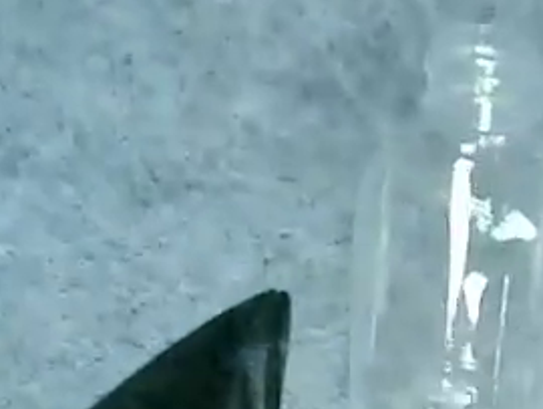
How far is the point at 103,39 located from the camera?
179mm

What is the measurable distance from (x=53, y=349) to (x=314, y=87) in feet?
0.32

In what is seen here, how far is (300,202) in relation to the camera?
187mm

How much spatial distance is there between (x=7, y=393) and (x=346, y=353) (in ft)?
0.29

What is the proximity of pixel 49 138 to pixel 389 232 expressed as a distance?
0.240 ft

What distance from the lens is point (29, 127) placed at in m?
0.19

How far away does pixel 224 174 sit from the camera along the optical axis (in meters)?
0.19

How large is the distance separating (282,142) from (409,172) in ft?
0.09

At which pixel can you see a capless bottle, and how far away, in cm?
[461,277], 18.7 cm

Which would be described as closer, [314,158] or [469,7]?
[469,7]

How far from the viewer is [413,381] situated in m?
0.20

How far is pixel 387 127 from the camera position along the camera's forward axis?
0.17m

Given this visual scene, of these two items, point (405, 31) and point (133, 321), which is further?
point (133, 321)

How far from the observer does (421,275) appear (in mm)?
189

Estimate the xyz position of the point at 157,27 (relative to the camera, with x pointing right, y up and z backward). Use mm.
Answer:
(-22, 34, -175)

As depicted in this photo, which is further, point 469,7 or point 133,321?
point 133,321

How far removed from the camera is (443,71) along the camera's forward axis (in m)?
0.17

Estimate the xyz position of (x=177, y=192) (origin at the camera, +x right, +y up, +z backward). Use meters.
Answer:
(-0.019, 0.003, -0.193)
